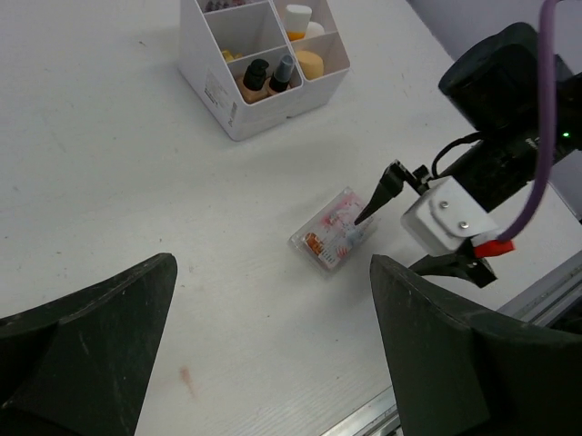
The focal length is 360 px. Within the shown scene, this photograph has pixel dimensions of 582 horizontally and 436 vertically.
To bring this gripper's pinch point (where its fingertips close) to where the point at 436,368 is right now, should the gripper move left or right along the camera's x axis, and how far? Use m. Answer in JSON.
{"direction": "right", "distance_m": 0.042}

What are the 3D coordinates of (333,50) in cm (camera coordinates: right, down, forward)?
(7.0, -24.2, 50.2)

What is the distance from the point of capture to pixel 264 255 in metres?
0.407

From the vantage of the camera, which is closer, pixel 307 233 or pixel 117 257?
pixel 117 257

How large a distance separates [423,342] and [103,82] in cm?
47.8

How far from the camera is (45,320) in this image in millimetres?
78

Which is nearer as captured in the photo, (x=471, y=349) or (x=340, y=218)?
(x=471, y=349)

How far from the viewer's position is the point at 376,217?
0.472 meters

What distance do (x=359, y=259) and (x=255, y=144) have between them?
200 millimetres

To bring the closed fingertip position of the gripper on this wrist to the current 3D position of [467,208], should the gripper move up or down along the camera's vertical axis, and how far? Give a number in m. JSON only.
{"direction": "up", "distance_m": 0.026}

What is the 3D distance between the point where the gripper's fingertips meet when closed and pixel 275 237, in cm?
27.2

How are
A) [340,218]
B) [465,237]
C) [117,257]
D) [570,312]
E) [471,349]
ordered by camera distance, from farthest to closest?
1. [570,312]
2. [340,218]
3. [117,257]
4. [465,237]
5. [471,349]

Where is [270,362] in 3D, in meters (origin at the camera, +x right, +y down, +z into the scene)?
(-0.014, 0.143, 0.359)

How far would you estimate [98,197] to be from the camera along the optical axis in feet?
1.233

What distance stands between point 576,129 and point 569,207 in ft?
1.548

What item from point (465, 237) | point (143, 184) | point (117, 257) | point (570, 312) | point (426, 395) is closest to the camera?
point (426, 395)

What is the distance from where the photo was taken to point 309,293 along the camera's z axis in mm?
404

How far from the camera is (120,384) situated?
0.103 meters

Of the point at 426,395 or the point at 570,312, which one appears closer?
the point at 426,395

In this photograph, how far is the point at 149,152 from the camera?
417mm

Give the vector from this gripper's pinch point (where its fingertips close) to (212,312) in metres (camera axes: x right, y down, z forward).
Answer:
(-0.068, 0.076, 0.213)

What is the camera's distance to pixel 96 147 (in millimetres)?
399

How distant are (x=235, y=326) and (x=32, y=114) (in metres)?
0.323

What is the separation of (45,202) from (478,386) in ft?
1.330

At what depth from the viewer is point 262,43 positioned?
46.6cm

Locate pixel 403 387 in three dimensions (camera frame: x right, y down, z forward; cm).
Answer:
(3.7, 5.1, 10.9)

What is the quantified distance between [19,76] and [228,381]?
1.351 feet
